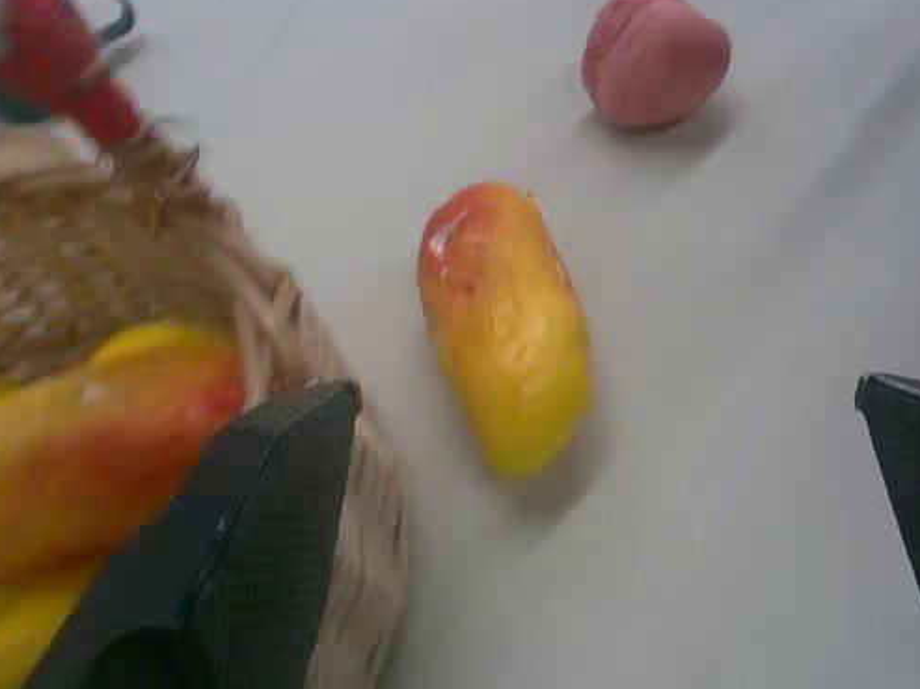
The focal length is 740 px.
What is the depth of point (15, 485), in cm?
18.0
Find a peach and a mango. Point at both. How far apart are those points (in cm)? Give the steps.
Peach: at (654, 54), depth: about 30.8 cm
Mango: at (503, 324), depth: about 22.9 cm
Offset in the image plane: about 13.1 cm
Depth offset = 30.8 - 22.9 = 7.9 cm
Straight-line distance = sqrt(offset in the image plane^2 + depth offset^2) = sqrt(13.1^2 + 7.9^2) = 15.3 cm
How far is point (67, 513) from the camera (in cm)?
18.4
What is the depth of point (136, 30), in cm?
45.9
